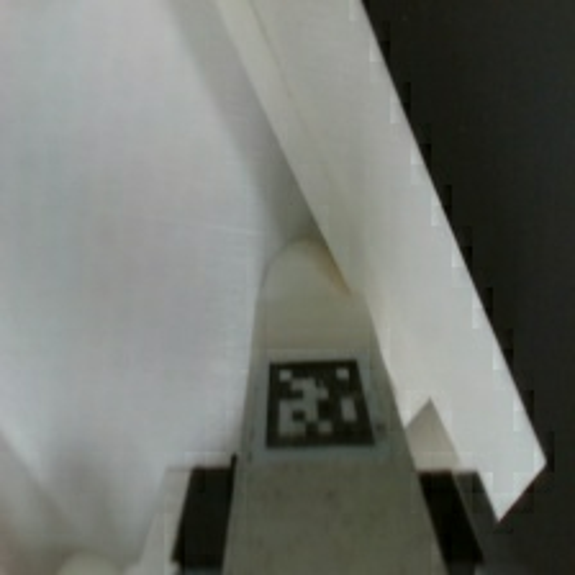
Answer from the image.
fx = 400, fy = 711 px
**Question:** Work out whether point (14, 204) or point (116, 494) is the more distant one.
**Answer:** point (116, 494)

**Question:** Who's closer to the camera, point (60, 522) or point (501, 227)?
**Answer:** point (501, 227)

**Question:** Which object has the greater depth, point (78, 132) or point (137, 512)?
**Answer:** point (137, 512)

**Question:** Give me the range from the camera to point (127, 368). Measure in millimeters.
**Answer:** 147 millimetres

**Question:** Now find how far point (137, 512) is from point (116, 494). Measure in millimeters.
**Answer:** 9 millimetres

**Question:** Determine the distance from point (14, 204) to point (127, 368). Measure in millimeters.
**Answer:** 47 millimetres

